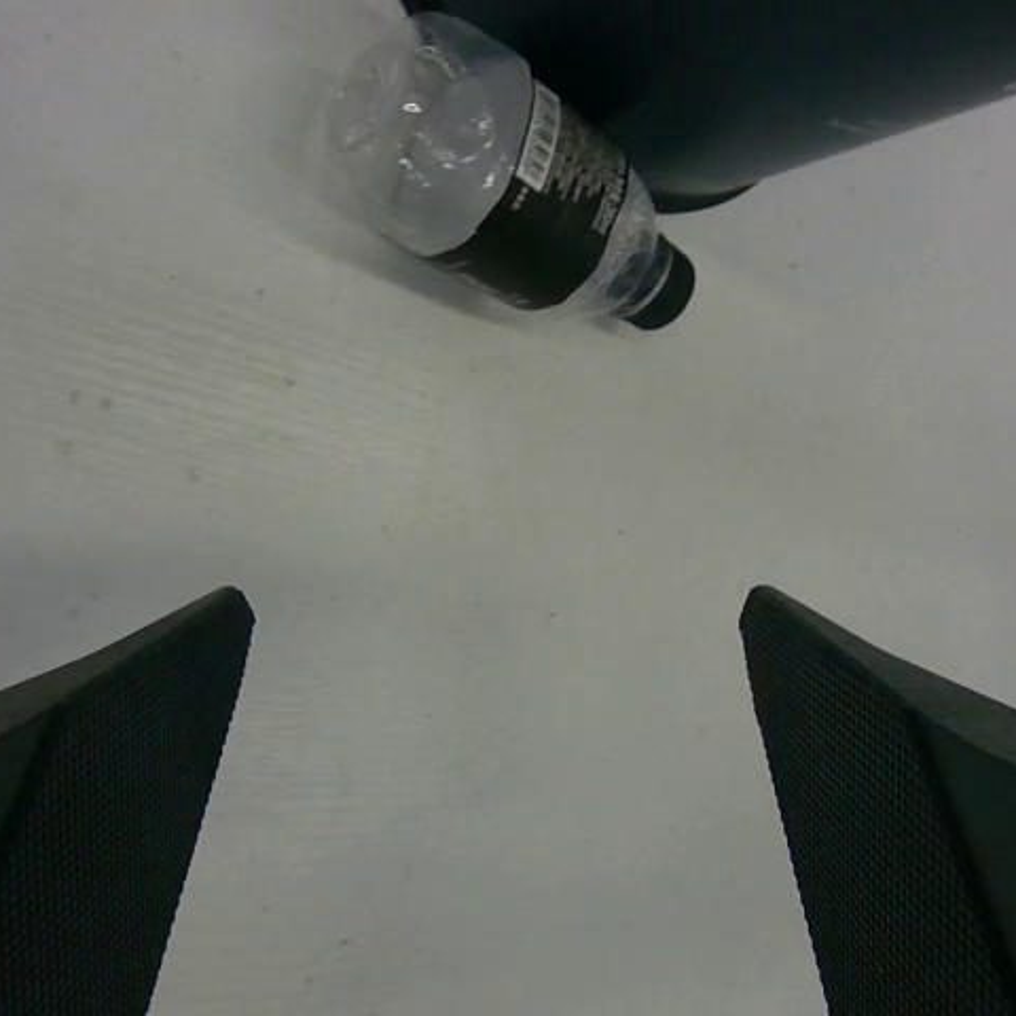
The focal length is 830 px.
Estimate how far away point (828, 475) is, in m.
0.391
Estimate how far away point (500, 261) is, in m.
0.240
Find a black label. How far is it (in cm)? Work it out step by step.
Location: (538, 244)
Edges: (493, 293), (593, 128)
Size in the image = sqrt((593 - 493)**2 + (293 - 128)**2) = 193 px
Real size ~ 5.5 cm
Distance = focal length * real size / size in the image = 830 * 5.5 / 193 = 23.7 cm
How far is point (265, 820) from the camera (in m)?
0.259
